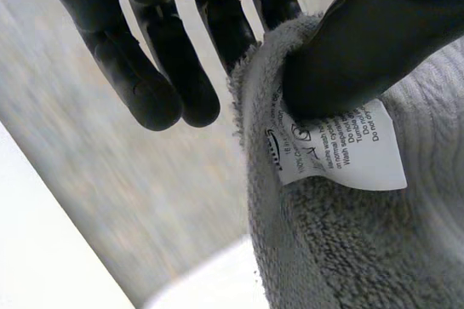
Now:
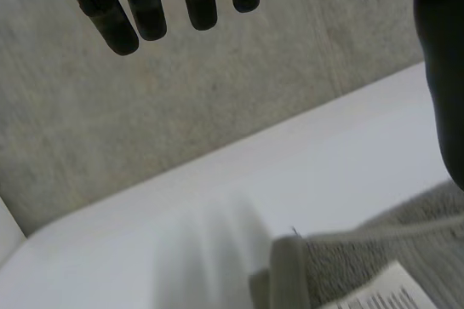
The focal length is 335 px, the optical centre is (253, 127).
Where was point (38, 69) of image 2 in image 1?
[132, 174]
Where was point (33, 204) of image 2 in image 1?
[140, 283]
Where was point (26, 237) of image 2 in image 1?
out of view
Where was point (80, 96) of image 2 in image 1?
[166, 190]
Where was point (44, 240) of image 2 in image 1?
out of view
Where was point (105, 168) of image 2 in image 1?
[192, 246]
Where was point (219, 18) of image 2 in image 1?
hidden
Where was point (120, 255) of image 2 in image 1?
out of view
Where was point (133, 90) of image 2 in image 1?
[207, 178]
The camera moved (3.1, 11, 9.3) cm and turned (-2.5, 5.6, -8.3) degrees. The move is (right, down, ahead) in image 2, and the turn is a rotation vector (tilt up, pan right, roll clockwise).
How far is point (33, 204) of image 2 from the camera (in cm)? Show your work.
Match in image 1: (140, 283)
Lens distortion: small
With the camera's turn undone = (140, 283) rotated by (2.5, -5.6, 8.3) degrees = (84, 251)
Parallax in x = 84 - 33 = 51 px
Pixels from centre = 84 - 253 = -169 px
Depth = (focal length · move right - pixels from centre · move ahead) / parallax = (335 · 3.1 - (-169) · 9.3) / 51 = (1038.5 - (-1571.7)) / 51 = 2610.2 / 51 = 51.2 cm
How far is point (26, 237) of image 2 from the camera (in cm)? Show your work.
Match in image 1: out of view, so can't triangulate
Estimated depth ≈ 51.1 cm
